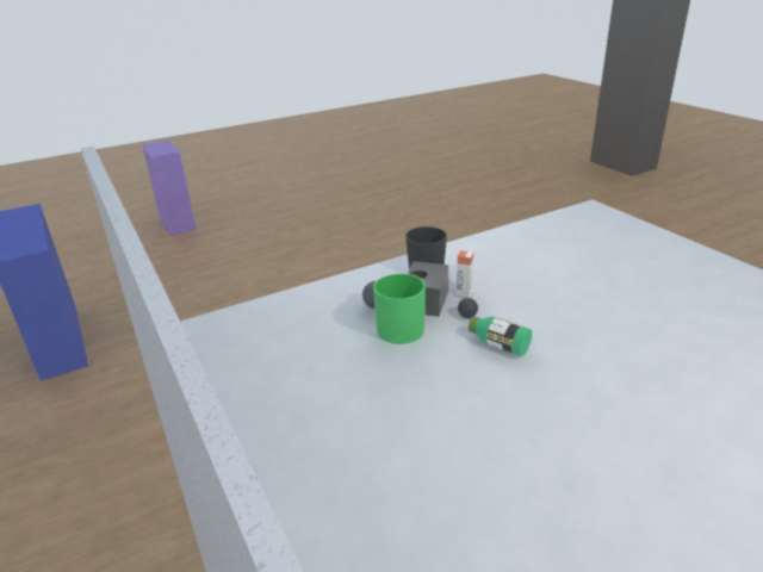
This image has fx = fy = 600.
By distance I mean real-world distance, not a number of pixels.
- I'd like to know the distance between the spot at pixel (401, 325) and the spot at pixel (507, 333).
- Around 18 cm.
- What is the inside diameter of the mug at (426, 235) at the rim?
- Around 8 cm.
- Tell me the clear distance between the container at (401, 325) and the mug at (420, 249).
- Around 14 cm.
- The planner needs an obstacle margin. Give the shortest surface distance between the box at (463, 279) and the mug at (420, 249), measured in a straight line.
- Around 6 cm.
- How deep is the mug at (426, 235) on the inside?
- Around 9 cm.
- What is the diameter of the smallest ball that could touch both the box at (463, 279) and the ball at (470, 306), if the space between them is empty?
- Around 5 cm.
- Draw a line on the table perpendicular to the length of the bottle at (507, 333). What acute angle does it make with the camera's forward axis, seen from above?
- Around 36°.
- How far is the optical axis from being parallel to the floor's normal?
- Around 60°.
